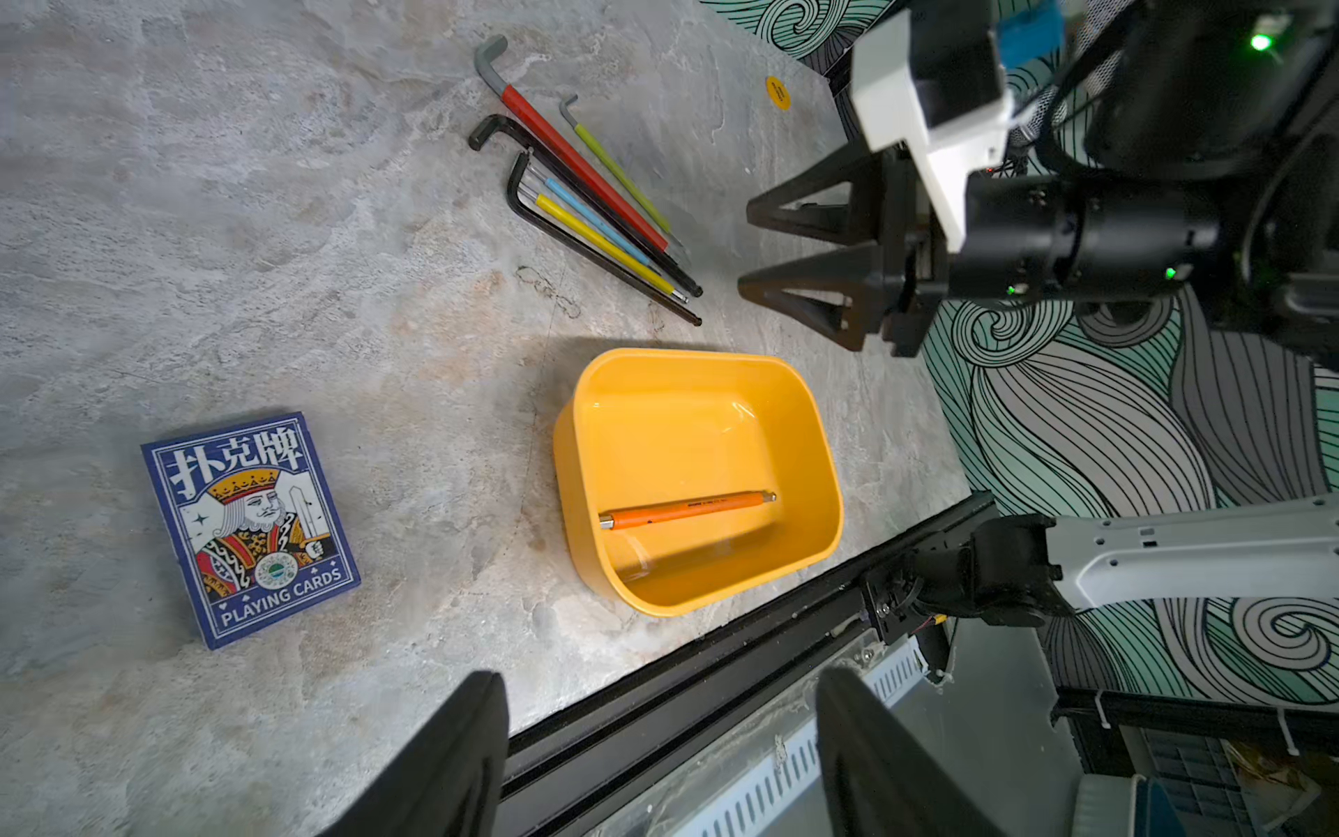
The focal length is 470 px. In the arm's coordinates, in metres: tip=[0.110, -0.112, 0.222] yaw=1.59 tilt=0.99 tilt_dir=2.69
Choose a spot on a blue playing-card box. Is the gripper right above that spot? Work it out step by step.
Blue playing-card box: at (249, 529)
Going straight down, the gripper lands at: (442, 648)
Error right in the image ≈ -0.096 m
Error up in the image ≈ 0.051 m
Image right, in the arm's axes = (cos(yaw), sin(yaw)) = (cos(1.59), sin(1.59)) = (-0.019, 1.000)
Image up, in the arm's axes = (-sin(yaw), cos(yaw)) = (-1.000, -0.019)
Move = error right · image right + error up · image up = -0.096 · (-0.019, 1.000) + 0.051 · (-1.000, -0.019) = (-0.049, -0.097) m
Target = tip + move = (0.110, -0.112) + (-0.049, -0.097) = (0.061, -0.209) m
Distance to move = √((-0.049)² + (-0.097)²) = 0.109 m
Lined up (within 0.02 m)? 0.109 ≥ 0.02, so no
